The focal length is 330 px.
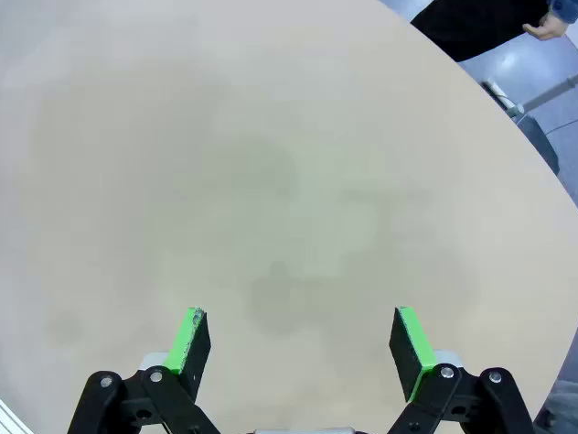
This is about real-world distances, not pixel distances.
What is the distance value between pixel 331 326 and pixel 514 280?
0.22 meters

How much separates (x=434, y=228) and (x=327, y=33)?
22.0 cm

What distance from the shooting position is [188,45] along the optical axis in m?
0.28

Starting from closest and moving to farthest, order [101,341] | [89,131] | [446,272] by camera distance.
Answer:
[101,341]
[89,131]
[446,272]

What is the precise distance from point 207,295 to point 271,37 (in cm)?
24.3

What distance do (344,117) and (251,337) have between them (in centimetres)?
20.6

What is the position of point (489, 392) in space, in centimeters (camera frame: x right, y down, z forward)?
(6.0, 5.2, 7.6)

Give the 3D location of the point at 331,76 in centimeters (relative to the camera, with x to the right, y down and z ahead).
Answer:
(4.0, -13.3, 29.3)

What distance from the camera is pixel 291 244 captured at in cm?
26.6

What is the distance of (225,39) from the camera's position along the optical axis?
0.923ft

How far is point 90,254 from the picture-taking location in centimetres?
23.7

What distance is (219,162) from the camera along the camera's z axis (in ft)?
0.87

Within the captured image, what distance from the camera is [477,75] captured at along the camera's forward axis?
1.47m

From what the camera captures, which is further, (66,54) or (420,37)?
(420,37)

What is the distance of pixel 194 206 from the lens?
25.7 centimetres

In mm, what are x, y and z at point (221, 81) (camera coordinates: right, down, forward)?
(-60, -121, 275)

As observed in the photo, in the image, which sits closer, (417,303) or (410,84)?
(417,303)

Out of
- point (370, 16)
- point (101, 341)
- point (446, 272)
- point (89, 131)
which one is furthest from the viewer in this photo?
point (370, 16)

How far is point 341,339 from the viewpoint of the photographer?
26.1 cm

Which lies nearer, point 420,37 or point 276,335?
point 276,335

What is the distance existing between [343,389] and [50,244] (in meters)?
0.28

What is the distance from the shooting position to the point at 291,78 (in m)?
0.29

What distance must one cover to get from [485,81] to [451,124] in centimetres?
159.6
